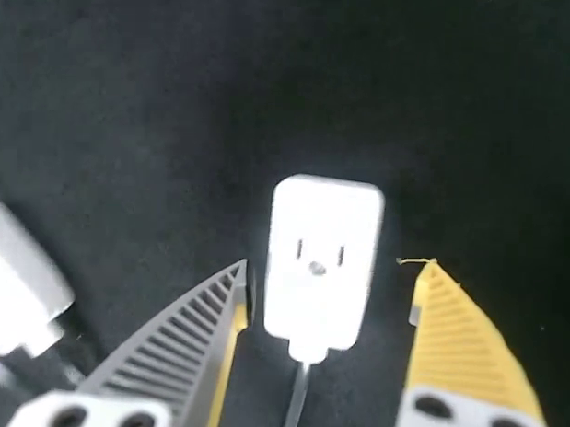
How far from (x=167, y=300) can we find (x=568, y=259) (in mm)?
135

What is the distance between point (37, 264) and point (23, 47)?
0.076 metres

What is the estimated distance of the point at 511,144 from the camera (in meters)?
0.128

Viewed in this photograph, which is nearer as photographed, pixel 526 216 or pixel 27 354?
pixel 526 216

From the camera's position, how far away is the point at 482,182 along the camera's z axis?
0.132 m

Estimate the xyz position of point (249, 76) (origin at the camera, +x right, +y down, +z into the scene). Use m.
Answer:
(-0.011, -0.044, 0.133)

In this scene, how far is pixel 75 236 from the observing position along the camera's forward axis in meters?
0.154

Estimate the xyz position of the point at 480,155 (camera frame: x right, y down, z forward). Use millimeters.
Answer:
(59, -18, 130)

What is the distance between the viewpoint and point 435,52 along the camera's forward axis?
12.5 centimetres

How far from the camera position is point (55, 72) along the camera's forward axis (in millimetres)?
141

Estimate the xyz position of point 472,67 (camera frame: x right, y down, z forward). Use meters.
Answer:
(0.055, -0.043, 0.125)

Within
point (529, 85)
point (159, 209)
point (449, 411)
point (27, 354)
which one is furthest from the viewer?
point (27, 354)

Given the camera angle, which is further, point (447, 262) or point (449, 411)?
point (447, 262)

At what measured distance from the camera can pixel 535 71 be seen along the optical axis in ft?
0.404

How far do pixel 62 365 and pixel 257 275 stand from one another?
9.1cm

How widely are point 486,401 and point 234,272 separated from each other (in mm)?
68

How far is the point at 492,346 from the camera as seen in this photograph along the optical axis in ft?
0.301

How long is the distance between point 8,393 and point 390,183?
0.178 m

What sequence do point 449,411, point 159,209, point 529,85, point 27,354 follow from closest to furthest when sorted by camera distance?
point 449,411, point 529,85, point 159,209, point 27,354

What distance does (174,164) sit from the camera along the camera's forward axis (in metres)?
0.143

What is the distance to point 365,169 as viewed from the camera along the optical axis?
136 mm

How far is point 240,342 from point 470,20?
12.9 cm

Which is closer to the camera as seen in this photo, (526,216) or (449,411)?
(449,411)
